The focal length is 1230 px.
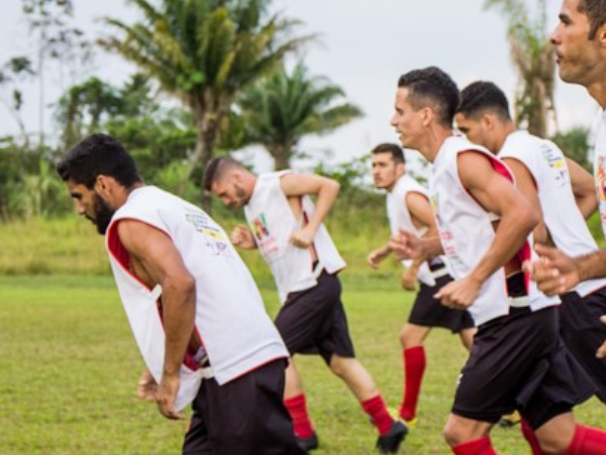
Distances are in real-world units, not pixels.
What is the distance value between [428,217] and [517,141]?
2285 millimetres

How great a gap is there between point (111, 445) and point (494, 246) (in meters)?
4.39

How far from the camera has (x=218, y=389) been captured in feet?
15.7

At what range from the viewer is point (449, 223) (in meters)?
5.69

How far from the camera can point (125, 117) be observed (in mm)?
46387

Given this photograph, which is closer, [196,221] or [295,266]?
[196,221]

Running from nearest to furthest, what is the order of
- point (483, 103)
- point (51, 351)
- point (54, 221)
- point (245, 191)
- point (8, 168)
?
point (483, 103) → point (245, 191) → point (51, 351) → point (54, 221) → point (8, 168)

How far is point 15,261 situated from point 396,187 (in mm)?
23095

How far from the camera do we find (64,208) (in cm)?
3819

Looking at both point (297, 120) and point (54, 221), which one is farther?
point (297, 120)

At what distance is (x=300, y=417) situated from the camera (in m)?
8.83

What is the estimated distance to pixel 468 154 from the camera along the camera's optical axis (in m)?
5.43

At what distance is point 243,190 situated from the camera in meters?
8.88

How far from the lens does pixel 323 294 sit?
9.01 meters

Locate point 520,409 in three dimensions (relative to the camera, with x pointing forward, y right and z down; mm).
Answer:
(5676, 1015, 850)

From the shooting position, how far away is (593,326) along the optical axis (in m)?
6.81

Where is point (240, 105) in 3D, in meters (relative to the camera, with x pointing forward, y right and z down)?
(44.43, -2.20, -4.34)

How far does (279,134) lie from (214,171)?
117 feet

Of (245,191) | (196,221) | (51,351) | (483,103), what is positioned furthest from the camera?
(51,351)

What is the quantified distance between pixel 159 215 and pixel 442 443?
14.8ft

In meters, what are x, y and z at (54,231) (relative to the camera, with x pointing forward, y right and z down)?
(34.58, -6.85, 0.13)

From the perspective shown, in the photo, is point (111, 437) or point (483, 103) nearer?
point (483, 103)

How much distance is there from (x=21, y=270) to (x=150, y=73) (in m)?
10.2
